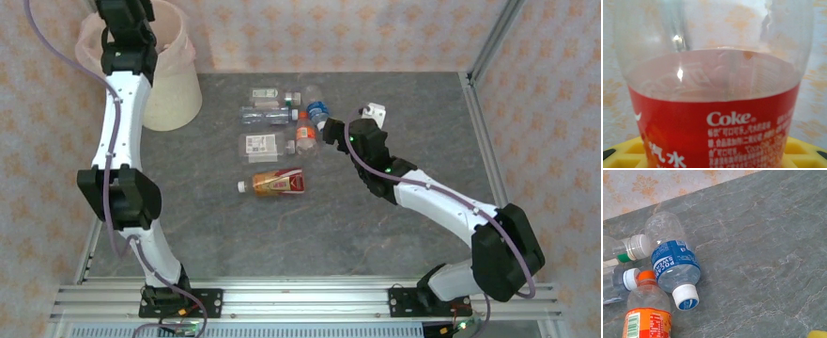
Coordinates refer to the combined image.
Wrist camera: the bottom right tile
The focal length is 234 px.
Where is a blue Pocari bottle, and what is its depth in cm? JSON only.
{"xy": [676, 268], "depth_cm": 29.9}
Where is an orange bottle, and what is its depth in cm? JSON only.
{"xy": [646, 334], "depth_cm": 26.0}
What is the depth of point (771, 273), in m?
0.313
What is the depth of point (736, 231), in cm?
37.8
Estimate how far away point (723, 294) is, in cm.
31.9
